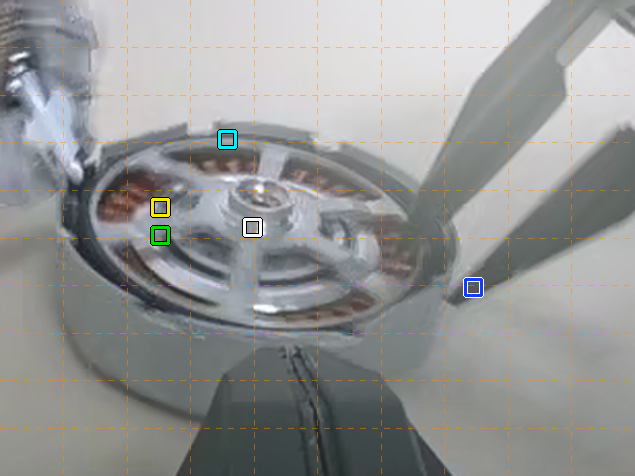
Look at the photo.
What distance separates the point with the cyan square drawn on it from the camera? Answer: approximately 21.8 cm
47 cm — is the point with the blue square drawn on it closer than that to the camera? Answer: yes
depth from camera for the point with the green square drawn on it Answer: approximately 17.7 cm
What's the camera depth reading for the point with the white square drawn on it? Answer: approximately 18.5 cm
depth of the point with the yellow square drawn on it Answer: approximately 18.7 cm
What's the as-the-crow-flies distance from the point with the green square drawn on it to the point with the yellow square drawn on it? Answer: approximately 1.2 cm
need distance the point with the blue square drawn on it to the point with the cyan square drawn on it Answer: approximately 7.4 cm
